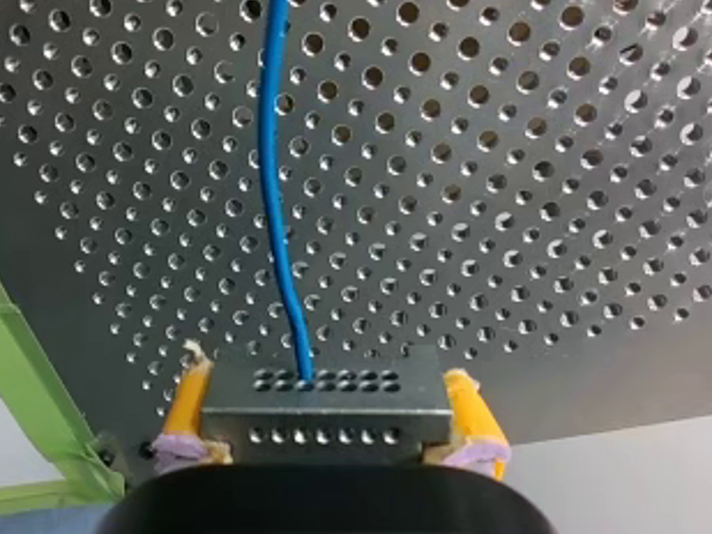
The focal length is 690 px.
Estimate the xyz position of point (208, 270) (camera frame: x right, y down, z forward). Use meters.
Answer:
(-0.074, 0.002, 0.347)

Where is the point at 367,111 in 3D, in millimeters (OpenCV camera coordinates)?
(5, -67, 302)

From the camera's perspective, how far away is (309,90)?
29.9cm

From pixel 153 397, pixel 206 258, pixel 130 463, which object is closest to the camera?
pixel 206 258

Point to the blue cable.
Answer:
[273, 166]

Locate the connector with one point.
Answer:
[323, 394]

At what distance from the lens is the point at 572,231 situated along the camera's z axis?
32.4 centimetres

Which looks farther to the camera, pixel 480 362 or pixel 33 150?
pixel 480 362

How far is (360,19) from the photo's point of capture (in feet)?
0.935

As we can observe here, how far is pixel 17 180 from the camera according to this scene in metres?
0.329

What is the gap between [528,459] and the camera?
395mm

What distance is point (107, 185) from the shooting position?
327mm

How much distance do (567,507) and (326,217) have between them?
0.753 feet

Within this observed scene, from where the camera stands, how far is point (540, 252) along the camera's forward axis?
330mm

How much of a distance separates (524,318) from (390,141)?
4.47 inches

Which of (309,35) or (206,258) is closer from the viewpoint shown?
(309,35)

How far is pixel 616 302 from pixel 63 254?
0.275 meters

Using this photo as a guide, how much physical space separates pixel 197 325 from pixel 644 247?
22.3 centimetres

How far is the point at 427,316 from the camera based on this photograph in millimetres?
352
